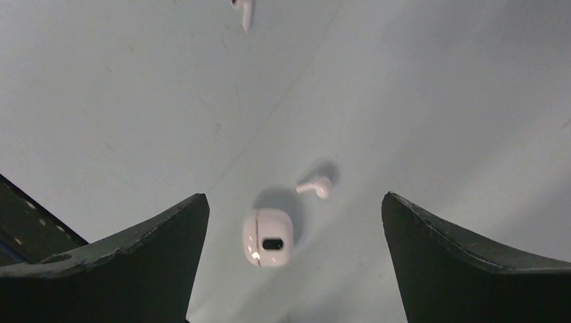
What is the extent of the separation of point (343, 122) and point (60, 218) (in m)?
0.296

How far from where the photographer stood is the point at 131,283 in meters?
0.081

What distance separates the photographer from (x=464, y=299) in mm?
76

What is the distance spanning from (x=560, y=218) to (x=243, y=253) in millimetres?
284

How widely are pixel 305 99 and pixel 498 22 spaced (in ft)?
0.519

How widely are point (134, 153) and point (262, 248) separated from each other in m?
0.148

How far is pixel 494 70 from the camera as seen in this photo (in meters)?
0.240

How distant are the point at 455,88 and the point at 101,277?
264mm

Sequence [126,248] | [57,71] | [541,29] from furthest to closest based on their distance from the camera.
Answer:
[57,71] → [541,29] → [126,248]

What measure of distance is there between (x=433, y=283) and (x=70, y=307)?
0.092 metres

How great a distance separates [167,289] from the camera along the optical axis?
10.2 centimetres

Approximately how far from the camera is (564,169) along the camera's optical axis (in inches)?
9.85

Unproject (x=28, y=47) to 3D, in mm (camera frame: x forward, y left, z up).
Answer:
(284, 227, 101)

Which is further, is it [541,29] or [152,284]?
[541,29]

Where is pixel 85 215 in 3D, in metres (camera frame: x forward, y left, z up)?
(0.317, 0.199, -0.054)

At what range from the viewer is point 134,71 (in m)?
0.277

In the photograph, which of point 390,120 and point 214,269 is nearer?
point 390,120

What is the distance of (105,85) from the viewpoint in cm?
28.3

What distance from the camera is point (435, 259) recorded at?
0.301ft

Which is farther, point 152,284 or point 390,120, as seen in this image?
point 390,120

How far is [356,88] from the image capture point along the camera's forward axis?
0.257 m

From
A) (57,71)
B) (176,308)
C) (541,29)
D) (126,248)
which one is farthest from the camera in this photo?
(57,71)

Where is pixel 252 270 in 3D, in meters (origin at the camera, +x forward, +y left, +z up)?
(0.309, 0.032, -0.106)
